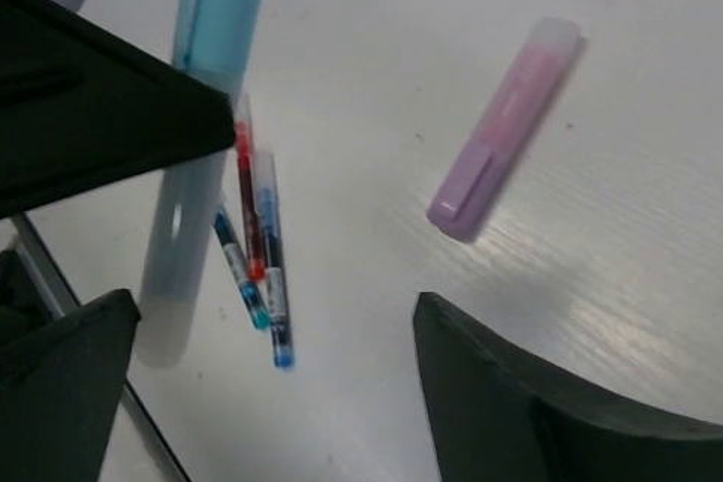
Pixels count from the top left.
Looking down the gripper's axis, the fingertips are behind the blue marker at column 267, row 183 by 18.6 centimetres.
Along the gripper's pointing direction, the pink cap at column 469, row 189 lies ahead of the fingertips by 12.5 centimetres.
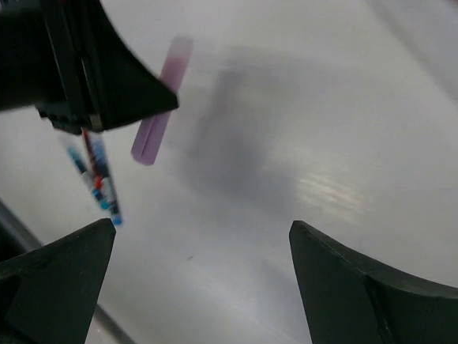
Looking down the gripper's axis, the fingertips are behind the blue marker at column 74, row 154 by 21.7 centimetres.
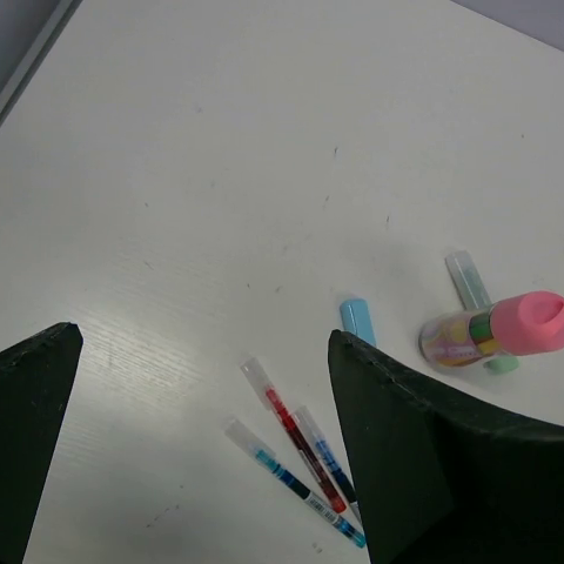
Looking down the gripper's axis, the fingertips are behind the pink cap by 9.2 centimetres.
